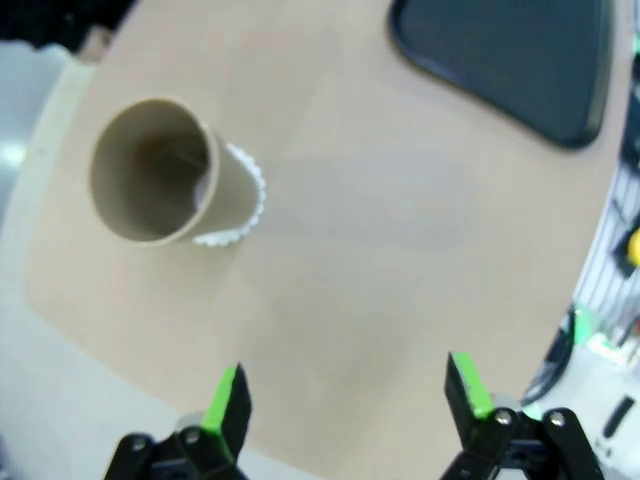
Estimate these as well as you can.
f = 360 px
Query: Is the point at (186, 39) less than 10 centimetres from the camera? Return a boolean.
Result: False
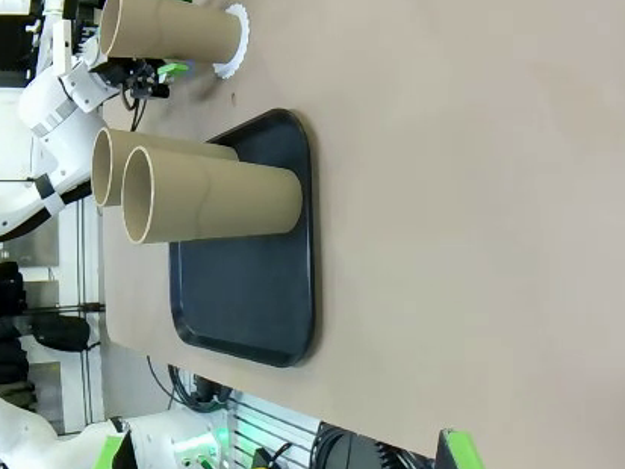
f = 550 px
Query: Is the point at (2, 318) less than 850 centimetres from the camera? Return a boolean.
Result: True
